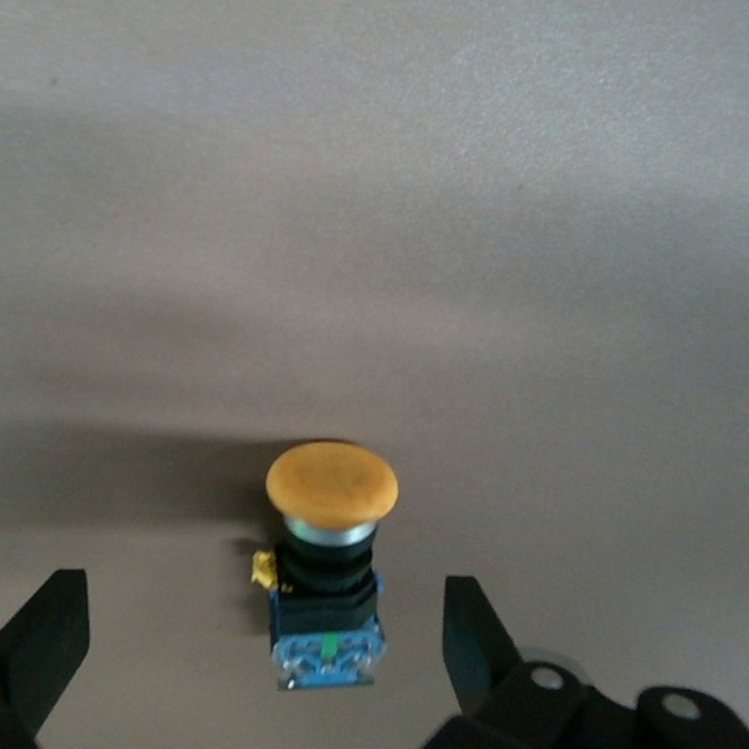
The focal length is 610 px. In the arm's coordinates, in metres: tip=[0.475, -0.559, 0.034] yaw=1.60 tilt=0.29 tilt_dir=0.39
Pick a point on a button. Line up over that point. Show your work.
Button: pixel (327, 602)
Going straight down, the gripper lands at: (263, 552)
Error right in the image ~ 0.017 m
Error up in the image ~ -0.005 m
Image right, in the arm's axes = (cos(yaw), sin(yaw)) = (cos(1.60), sin(1.60)) = (-0.029, 1.000)
Image up, in the arm's axes = (-sin(yaw), cos(yaw)) = (-1.000, -0.029)
Move = error right * image right + error up * image up = 0.017 * (-0.029, 1.000) + (-0.005) * (-1.000, -0.029) = (0.005, 0.017) m
New position = tip + move = (0.475, -0.559) + (0.005, 0.017) = (0.480, -0.542) m
Length of the move = sqrt(0.005**2 + 0.017**2) = 0.018 m
Lined up before moving (within 0.02 m)? 0.018 < 0.02, so yes
